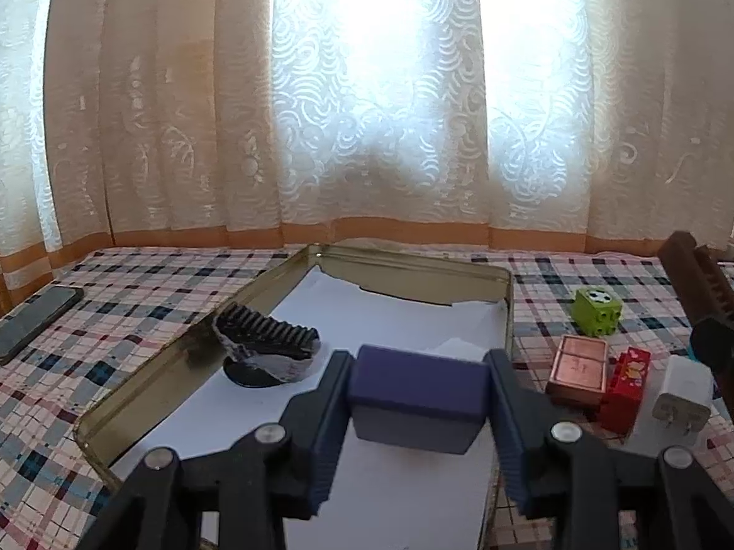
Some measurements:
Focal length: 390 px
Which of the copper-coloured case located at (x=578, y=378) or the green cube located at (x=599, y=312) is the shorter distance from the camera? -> The copper-coloured case.
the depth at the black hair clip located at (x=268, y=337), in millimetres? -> 227 mm.
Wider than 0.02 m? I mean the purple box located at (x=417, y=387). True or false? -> True.
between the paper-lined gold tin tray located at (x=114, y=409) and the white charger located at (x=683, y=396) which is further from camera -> The white charger.
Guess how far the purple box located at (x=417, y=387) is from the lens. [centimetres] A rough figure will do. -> 10 cm.
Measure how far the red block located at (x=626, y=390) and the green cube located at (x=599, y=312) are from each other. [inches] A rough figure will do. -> 5 in.
